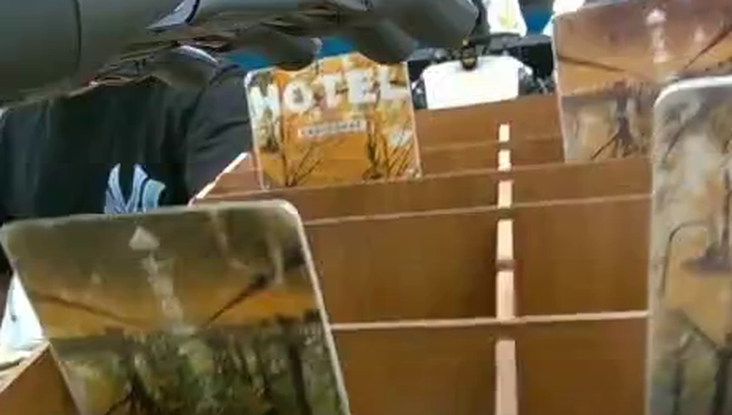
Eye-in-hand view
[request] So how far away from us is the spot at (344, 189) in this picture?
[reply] 7.4 inches
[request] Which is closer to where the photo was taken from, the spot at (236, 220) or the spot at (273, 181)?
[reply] The spot at (236, 220)
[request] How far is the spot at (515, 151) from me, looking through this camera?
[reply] 7.9 inches
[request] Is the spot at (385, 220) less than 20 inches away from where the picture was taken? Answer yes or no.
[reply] Yes
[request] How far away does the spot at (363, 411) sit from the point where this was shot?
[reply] 5.0 inches
